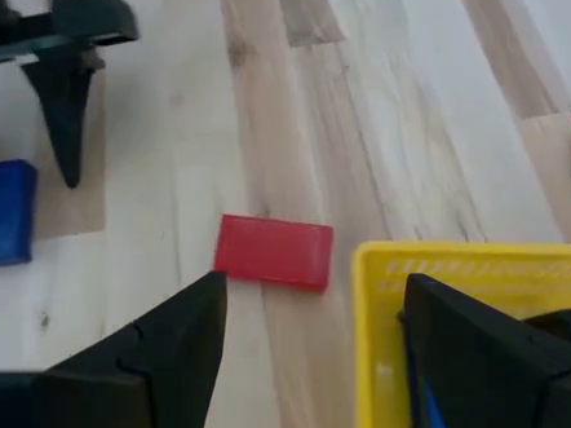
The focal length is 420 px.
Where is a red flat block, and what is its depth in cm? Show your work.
Location: (274, 252)
Edge pixels: (216, 246), (331, 259)
Size in the image = sqrt((331 - 216)**2 + (259 - 246)**2) = 116 px
Actual size ~ 6.2 cm
Distance from the camera = focal length * actual size / size in the image = 420 * 6.2 / 116 = 22.4 cm
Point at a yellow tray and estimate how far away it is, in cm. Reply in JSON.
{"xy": [510, 287], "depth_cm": 20.6}
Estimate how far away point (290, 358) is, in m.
0.220
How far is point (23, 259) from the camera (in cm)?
23.9
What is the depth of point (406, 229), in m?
0.244
